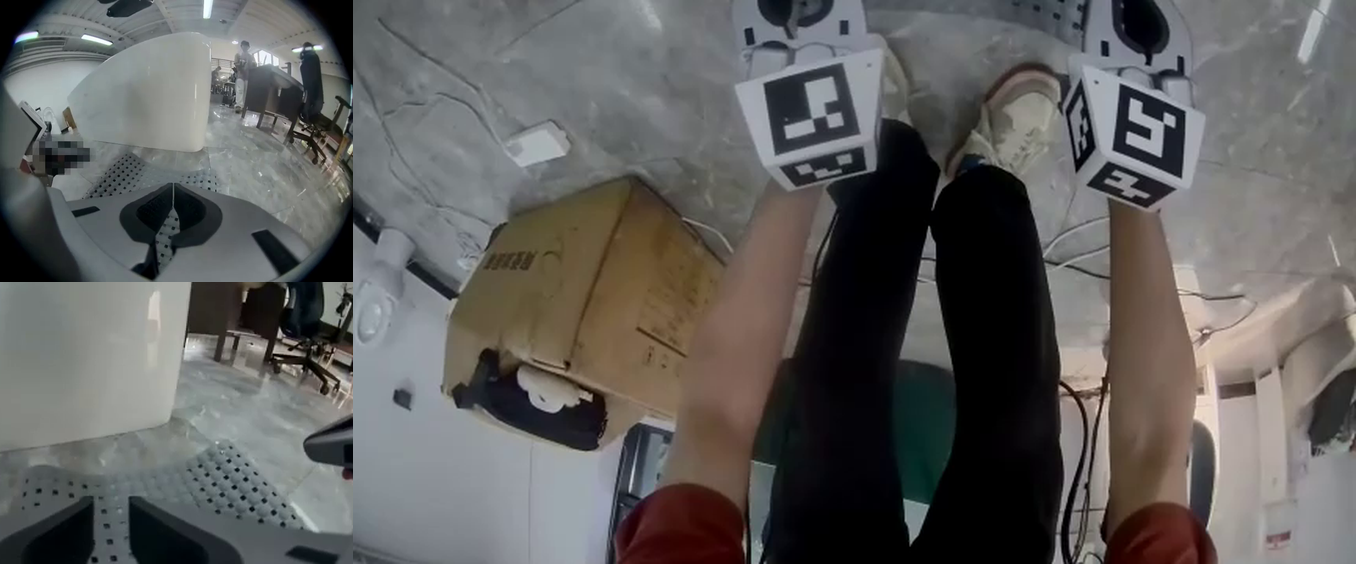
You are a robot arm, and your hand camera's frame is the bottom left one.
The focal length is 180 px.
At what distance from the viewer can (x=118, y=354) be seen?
35.6 cm

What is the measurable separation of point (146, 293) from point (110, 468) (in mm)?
376

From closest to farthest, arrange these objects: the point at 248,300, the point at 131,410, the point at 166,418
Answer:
the point at 131,410 < the point at 166,418 < the point at 248,300

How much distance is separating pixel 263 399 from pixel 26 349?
36.08 inches

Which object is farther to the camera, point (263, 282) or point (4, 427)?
point (263, 282)

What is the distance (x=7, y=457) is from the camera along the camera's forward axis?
29.1 cm

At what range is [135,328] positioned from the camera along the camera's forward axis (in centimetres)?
34.9

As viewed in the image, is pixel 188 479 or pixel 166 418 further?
pixel 166 418

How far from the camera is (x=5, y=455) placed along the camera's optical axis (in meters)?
0.292

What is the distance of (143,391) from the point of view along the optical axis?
44.3cm

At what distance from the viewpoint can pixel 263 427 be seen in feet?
2.117

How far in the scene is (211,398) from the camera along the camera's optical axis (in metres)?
0.760

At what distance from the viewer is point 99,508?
0.912ft

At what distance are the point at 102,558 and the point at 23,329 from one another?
396 millimetres

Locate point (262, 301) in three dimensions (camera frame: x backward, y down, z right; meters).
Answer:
(-1.494, -1.045, 0.838)

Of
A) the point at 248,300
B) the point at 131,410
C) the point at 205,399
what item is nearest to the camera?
the point at 131,410

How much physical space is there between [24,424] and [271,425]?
74.5 centimetres

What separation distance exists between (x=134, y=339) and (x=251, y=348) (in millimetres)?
2388

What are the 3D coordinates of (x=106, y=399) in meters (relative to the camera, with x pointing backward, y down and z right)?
(-0.392, -0.054, -0.156)

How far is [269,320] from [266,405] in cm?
119.2

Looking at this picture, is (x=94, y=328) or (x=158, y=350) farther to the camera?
(x=158, y=350)

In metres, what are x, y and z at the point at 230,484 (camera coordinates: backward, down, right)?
(-0.384, 0.124, 0.114)

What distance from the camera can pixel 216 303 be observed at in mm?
1183
